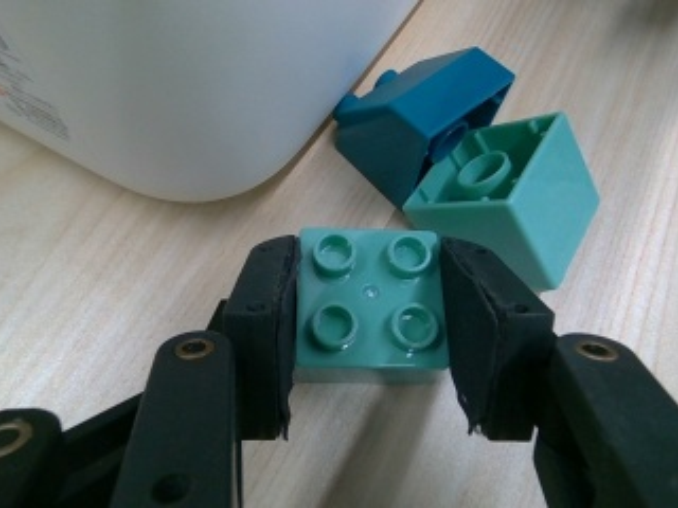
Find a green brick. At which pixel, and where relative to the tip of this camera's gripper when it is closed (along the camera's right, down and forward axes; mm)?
(369, 307), offset (-2, 4, -26)

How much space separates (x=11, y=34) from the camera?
0.227 ft

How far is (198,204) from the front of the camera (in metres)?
0.126

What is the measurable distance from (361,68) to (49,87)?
0.271ft

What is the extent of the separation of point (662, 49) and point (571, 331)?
0.396 ft

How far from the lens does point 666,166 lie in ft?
0.474

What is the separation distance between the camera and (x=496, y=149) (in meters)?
0.121

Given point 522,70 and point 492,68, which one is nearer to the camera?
point 492,68

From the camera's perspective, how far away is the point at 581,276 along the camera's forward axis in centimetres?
12.6

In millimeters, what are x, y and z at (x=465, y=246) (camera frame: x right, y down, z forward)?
(24, -1, 90)

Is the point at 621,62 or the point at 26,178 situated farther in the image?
the point at 621,62

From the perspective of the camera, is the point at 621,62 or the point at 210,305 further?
the point at 621,62

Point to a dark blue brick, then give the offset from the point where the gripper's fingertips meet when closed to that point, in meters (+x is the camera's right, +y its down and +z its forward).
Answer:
(422, 113), offset (0.011, -0.039, -0.007)

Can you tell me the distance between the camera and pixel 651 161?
14.5 cm

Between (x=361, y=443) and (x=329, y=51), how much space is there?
9.0 cm

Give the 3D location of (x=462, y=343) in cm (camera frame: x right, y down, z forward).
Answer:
(2.1, 1.5, 7.9)

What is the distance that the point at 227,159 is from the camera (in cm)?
9.9

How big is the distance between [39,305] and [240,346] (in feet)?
0.238

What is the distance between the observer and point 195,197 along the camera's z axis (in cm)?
11.1
